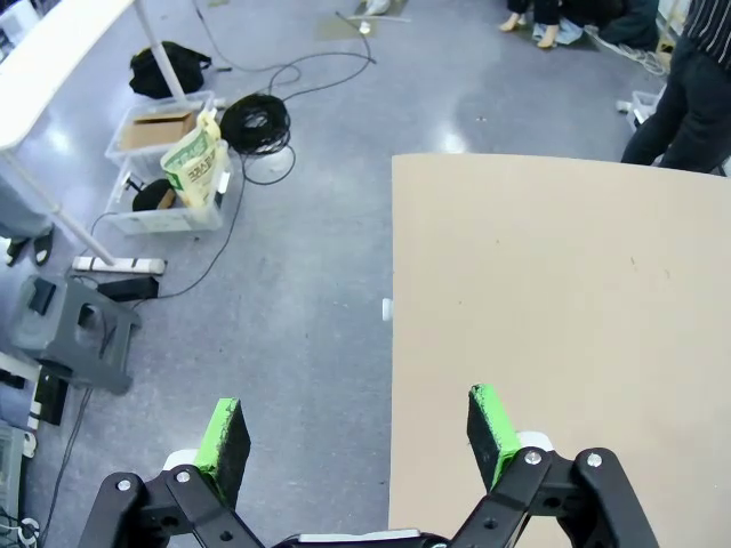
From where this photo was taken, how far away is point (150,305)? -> approx. 150 centimetres
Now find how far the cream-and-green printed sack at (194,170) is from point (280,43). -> approx. 122 centimetres
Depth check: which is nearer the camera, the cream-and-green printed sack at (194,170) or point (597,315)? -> point (597,315)
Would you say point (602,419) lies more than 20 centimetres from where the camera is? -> yes
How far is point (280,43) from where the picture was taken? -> approx. 213 centimetres
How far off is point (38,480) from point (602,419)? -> approx. 199 centimetres
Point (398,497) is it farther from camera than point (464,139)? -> no
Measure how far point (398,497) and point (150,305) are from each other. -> approx. 143 centimetres
